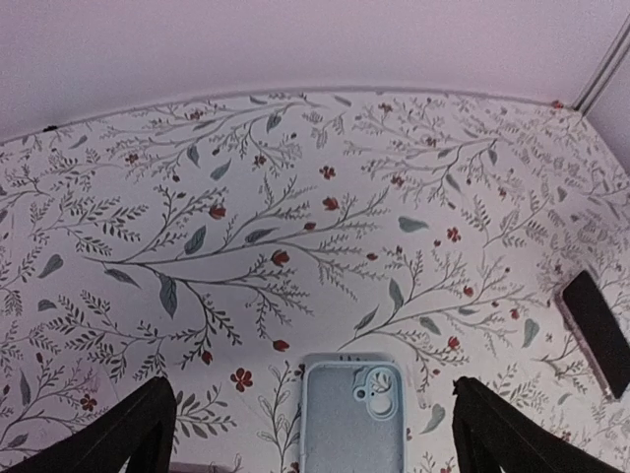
Input: Seen through the front of a slide of this image, which side holds the floral table cloth seen at (204, 243), right or left?
1) right 2) left
Output: 2
Input: Which half of the photo would you search to find the phone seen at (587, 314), right or left?
1) left 2) right
Output: 2
Input: Would a sideways shift to the camera's left take the gripper toward or away from the phone?
1) away from 2) toward
Output: 1
